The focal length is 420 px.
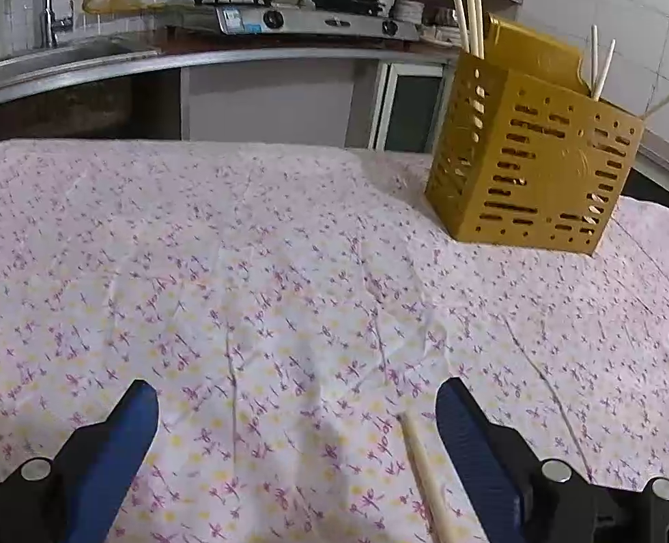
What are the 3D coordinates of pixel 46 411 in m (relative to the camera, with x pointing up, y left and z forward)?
(-0.058, 0.117, 0.136)

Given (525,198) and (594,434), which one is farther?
(525,198)

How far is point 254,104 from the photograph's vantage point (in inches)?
37.92

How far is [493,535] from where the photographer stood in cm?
7.3

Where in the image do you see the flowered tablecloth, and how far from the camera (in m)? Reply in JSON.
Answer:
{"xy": [158, 265], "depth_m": 0.218}

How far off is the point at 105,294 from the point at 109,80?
0.750 m

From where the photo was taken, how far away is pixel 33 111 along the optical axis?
62.1 cm

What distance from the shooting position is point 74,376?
153 mm

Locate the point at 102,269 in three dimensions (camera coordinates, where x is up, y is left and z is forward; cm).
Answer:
(0.1, 12.7, 20.7)

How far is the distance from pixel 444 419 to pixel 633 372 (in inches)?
7.65

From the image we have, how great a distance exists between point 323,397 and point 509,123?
205mm

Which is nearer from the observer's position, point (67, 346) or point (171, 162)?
point (67, 346)

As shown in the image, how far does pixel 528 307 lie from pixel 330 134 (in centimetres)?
105.9

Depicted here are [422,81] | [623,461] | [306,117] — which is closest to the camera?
[623,461]

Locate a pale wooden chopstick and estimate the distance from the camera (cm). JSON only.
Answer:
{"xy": [439, 524], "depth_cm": 13.5}

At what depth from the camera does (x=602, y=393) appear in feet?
0.650

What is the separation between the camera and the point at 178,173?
1.016 feet

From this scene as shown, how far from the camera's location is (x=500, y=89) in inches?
9.26

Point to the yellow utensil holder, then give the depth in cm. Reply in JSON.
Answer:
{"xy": [533, 169], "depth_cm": 27.0}

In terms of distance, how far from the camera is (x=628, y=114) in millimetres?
249
